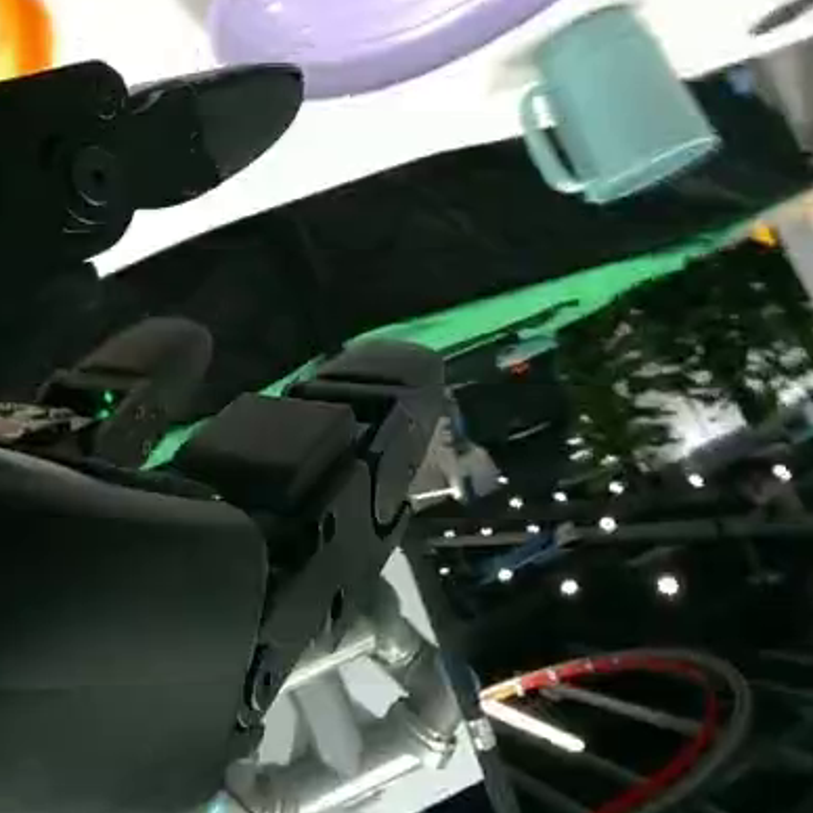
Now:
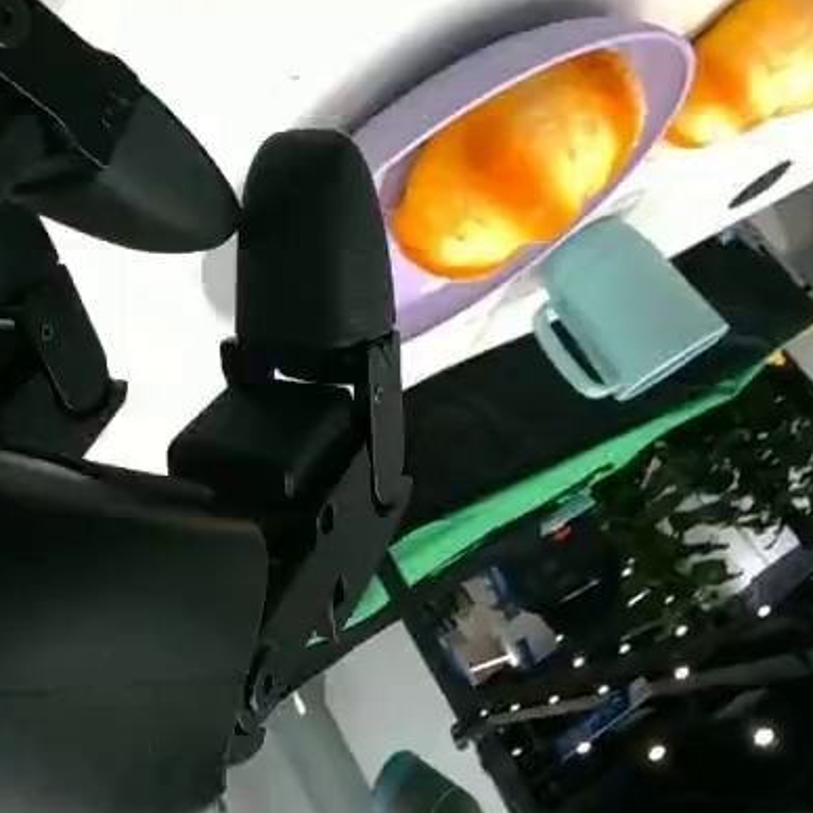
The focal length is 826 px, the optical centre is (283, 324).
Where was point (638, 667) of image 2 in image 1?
[569, 514]
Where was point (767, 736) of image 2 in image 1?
[672, 585]
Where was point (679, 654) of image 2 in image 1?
[610, 508]
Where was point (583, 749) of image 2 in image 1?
[504, 576]
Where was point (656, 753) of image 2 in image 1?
[569, 586]
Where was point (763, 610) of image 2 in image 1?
[695, 479]
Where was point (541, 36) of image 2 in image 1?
out of view
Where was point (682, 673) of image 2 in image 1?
[607, 524]
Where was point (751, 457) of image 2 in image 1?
[717, 334]
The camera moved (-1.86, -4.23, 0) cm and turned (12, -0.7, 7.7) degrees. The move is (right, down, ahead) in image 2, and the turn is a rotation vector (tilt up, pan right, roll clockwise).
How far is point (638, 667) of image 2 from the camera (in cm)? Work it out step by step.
In image 1: (569, 514)
Lens distortion: small
Corrected for the turn = (569, 514) rotated by (-12, 0.7, -7.7) degrees = (637, 664)
Parallax in y = 664 - 667 = -3 px, too small to triangulate
Estimated depth ~ 453.9 cm
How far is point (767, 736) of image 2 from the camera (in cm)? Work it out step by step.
In image 1: (672, 585)
Lens distortion: too large to triangulate
Estimated depth ~ 407.3 cm
